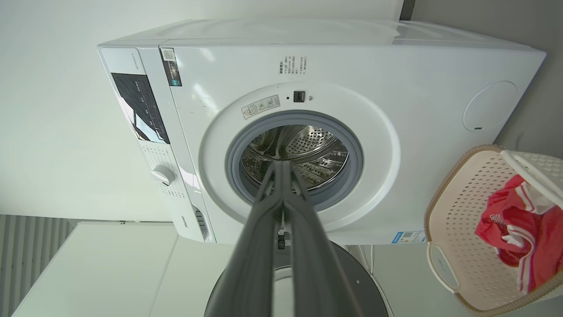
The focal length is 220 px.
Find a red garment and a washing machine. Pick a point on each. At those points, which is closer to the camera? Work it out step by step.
Red garment: pixel (520, 223), depth ≈ 34.5 cm
Washing machine: pixel (362, 99), depth ≈ 43.5 cm
Compare the depths: 34.5 < 43.5
Answer: red garment
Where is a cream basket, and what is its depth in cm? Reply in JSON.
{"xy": [472, 273], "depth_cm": 46.0}
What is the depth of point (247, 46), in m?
0.363
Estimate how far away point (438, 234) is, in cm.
53.4
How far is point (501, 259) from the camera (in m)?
0.447
